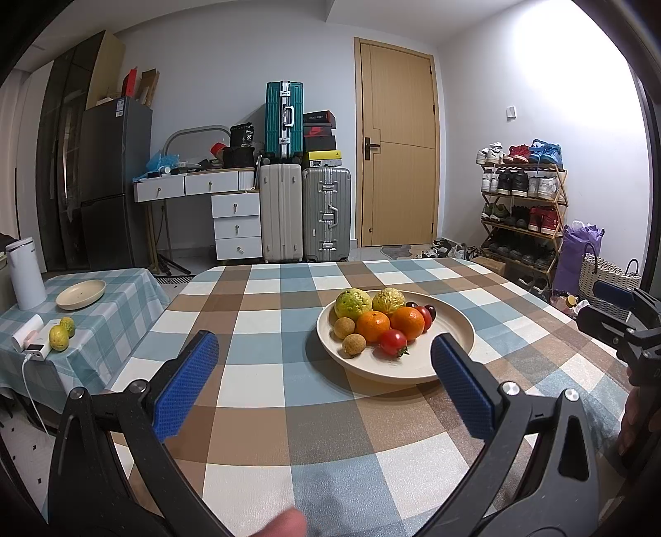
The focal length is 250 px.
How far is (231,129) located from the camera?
1878 mm

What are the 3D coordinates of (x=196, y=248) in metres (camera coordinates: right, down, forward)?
(-1.389, -0.112, 2.552)

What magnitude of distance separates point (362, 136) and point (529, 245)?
2183mm

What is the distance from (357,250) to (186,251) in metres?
1.988

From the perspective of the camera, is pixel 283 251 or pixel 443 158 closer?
pixel 283 251

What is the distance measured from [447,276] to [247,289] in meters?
0.477

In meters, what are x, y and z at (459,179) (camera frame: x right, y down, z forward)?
(1.720, -0.997, 2.788)

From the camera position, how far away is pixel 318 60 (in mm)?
2352

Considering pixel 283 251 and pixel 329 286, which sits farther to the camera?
pixel 283 251

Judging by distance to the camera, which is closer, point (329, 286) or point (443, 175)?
point (329, 286)

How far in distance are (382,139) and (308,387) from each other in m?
3.138

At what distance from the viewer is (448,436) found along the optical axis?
0.177 meters

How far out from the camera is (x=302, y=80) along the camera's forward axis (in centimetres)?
241.1

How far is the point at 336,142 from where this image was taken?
108.49 inches

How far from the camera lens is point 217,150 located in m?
2.129

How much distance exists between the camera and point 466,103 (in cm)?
235.9

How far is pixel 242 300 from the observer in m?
0.464

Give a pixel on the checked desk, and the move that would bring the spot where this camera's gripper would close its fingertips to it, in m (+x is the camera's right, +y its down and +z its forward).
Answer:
(265,331), offset (-0.089, 0.075, 0.240)
